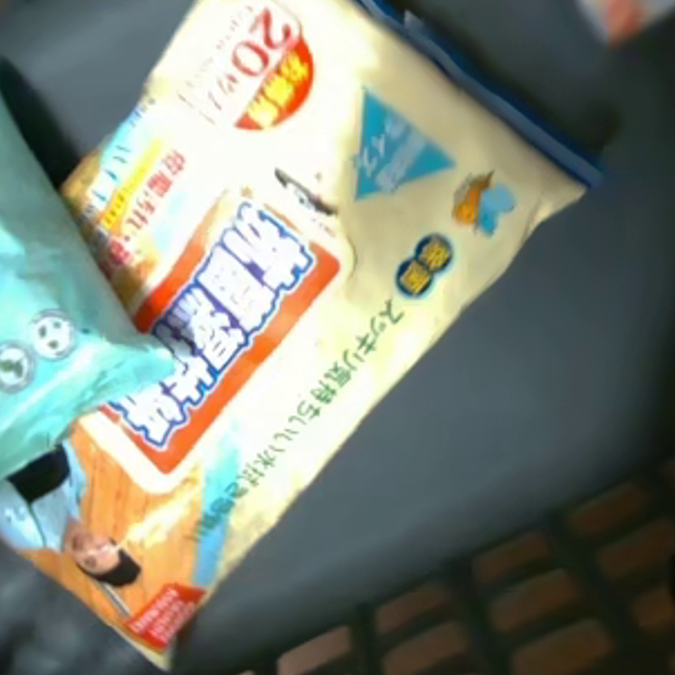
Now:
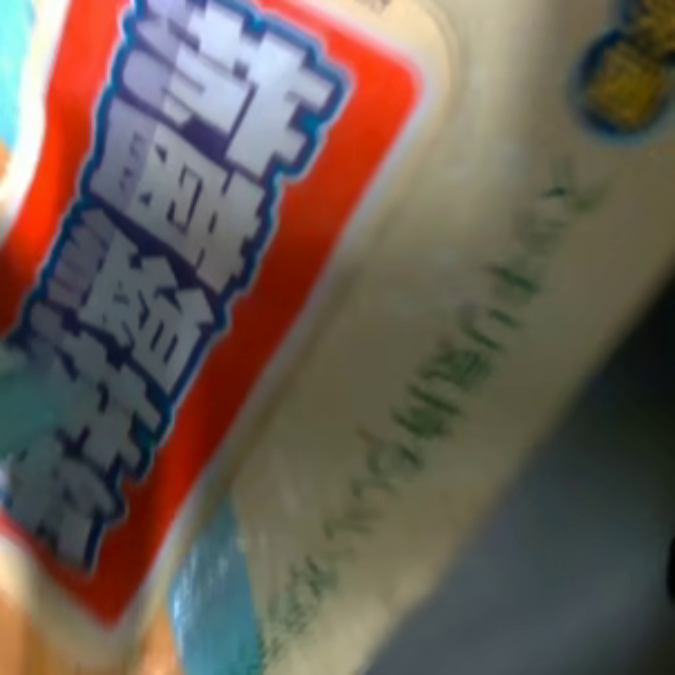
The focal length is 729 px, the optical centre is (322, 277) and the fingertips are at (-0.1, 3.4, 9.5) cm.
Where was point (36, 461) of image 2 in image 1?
[146, 395]
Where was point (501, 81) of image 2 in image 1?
[371, 269]
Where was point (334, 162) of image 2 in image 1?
[304, 288]
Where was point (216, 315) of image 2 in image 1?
[245, 341]
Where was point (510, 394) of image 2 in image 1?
[358, 389]
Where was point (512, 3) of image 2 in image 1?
[378, 243]
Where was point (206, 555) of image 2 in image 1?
[221, 443]
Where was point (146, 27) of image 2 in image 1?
[238, 223]
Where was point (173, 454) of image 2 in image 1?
[215, 397]
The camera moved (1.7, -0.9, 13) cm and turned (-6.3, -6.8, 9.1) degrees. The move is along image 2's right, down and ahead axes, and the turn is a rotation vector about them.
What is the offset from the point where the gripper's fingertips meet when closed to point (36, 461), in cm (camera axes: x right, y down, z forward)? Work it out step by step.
In image 1: (146, 395)
Lens distortion: small
Without the rotation = (146, 395) rotated by (6.3, 6.8, -9.1) degrees = (251, 331)
Parallax in x = 251 - 36 = 215 px
Pixels from centre = 251 - 322 = -71 px
Depth = (focal length · move right - pixels from centre · move ahead) / parallax = (729 · 1.7 - (-71) · 13) / 215 = (1239.3 - (-923)) / 215 = 2162.3 / 215 = 10.1 cm
Right of the camera = (x - centre x) · depth / focal length = (36 - 322) · 10.1 / 729 = -4.0 cm
Down from the camera = (y - centre y) · depth / focal length = (461 - 277) · 10.1 / 729 = 2.5 cm
Offset = (right, down, depth) - fingertips = (-4.0, 2.5, 10.1) - (-0.1, 3.4, 9.5) = (-3.9, -0.9, 0.6) cm
Between the fingers? maybe
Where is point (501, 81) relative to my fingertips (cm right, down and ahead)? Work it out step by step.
In image 1: (371, 269)
Lens distortion: small
Without the rotation = (371, 269) rotated by (6.3, 6.8, -9.1) degrees = (451, 173)
Parallax in y = 173 - 81 = 92 px
Pixels from centre = 173 - 277 = -104 px
Depth = (focal length · move down - pixels from centre · move ahead) / parallax = (729 · (-0.9) - (-104) · 13) / 92 = (-656.1 - (-1352)) / 92 = 695.9 / 92 = 7.6 cm
Right of the camera = (x - centre x) · depth / focal length = (501 - 322) · 7.6 / 729 = 1.9 cm
Down from the camera = (y - centre y) · depth / focal length = (81 - 277) · 7.6 / 729 = -2.0 cm
Offset = (right, down, depth) - fingertips = (1.9, -2.0, 7.6) - (-0.1, 3.4, 9.5) = (2.0, -5.4, -1.9) cm
Between the fingers? no
